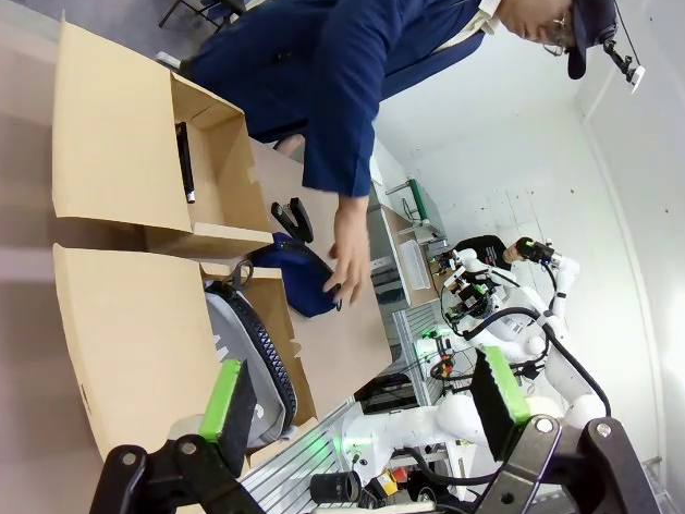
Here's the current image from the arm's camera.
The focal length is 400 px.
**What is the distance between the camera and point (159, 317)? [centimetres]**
In camera coordinates, point (159, 317) has a depth of 33.9 cm.

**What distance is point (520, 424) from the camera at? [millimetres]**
The depth of point (520, 424) is 94 mm.

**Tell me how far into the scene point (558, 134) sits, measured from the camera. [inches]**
The depth of point (558, 134) is 125.1 in.

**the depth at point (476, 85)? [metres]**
Point (476, 85) appears at a camera distance of 2.808 m.

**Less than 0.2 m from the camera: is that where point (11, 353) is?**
no

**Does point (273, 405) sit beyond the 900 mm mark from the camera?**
no

